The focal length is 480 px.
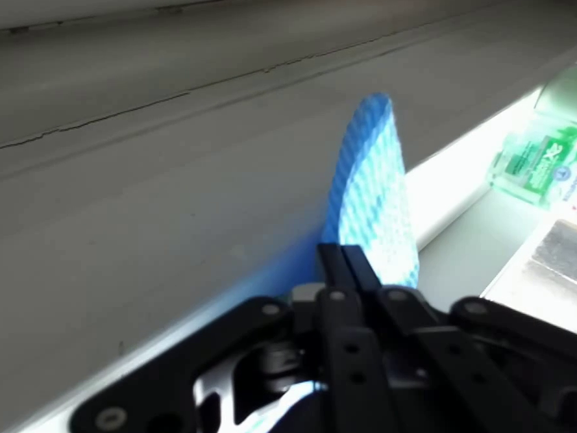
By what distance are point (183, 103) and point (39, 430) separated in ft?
0.833

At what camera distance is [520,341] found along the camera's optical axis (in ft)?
0.367

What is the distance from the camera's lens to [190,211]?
0.802 feet

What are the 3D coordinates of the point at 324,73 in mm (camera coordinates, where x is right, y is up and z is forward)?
(33, 133, 446)

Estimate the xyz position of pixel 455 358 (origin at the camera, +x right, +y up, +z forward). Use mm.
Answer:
(33, -28, 96)

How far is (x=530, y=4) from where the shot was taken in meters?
0.790

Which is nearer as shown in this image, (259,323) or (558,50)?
(259,323)

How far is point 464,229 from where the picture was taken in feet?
1.402

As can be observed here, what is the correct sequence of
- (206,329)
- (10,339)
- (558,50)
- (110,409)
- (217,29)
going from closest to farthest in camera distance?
(110,409) → (206,329) → (10,339) → (217,29) → (558,50)

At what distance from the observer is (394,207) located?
0.773 ft

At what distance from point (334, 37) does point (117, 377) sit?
0.395 meters

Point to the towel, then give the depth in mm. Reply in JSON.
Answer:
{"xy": [376, 192], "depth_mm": 219}

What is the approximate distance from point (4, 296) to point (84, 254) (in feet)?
0.119

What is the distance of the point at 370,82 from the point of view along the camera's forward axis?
1.454 ft

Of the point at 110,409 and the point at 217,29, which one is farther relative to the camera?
the point at 217,29

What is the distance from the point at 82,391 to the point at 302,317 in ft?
0.250

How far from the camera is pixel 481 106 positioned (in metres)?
0.375

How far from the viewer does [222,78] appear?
0.374 m
